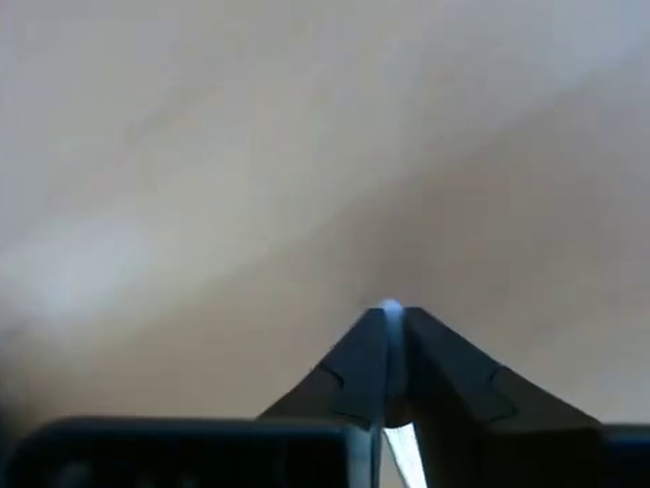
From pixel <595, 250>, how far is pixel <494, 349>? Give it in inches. Looks like 1.4in.
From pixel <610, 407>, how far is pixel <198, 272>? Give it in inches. Looks like 4.6in.
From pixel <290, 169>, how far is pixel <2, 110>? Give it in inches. Looks like 3.4in.
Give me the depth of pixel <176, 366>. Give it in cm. Its depth is about 14.1cm.
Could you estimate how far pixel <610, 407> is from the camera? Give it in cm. Pixel <610, 407> sits about 11.1cm away.
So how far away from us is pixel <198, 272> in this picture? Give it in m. 0.129m from the camera.
